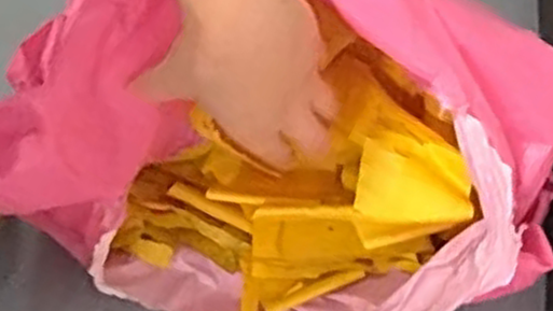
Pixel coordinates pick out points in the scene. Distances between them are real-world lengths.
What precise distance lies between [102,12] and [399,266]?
0.268 meters

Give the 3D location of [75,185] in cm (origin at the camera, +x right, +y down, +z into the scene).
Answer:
(-11.8, 1.8, 48.5)

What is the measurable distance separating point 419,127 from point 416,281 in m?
0.099

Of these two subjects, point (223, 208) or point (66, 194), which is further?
point (223, 208)

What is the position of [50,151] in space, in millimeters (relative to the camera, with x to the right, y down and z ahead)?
(-124, -3, 453)

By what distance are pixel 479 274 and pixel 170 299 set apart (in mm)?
216

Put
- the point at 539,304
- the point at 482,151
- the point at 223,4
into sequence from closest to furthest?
the point at 223,4 → the point at 482,151 → the point at 539,304

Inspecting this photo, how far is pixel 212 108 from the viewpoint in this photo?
40.6 cm

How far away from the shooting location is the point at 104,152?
494 mm

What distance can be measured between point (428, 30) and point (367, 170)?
4.18 inches

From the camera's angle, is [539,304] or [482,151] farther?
[539,304]

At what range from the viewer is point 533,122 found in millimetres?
519

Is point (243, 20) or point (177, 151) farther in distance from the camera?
point (177, 151)

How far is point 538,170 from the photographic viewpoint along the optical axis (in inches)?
20.61

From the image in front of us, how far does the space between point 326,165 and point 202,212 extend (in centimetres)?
9.4

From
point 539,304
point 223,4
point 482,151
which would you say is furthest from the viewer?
point 539,304

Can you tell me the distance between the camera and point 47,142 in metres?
0.448

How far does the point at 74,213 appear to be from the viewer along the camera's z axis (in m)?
0.588

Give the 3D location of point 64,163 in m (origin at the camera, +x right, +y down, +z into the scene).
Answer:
(-0.120, 0.004, 0.465)

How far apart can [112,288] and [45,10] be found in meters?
0.227

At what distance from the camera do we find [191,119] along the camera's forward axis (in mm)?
591

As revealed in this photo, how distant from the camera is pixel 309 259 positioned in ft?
1.893

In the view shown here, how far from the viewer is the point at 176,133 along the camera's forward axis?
584 millimetres
